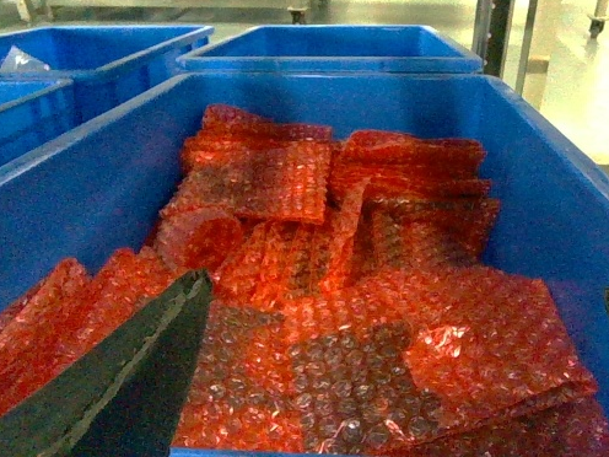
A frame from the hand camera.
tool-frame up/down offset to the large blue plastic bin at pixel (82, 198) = Down by 0.109m.
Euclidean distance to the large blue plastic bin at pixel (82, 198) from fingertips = 0.299m.
